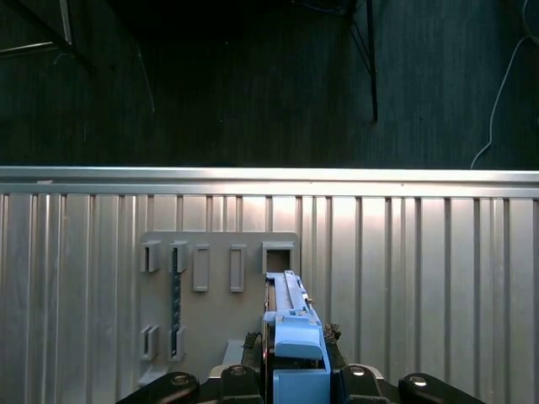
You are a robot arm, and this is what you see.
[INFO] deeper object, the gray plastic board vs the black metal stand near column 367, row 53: the black metal stand
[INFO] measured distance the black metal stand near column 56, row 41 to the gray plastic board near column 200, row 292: 1106mm
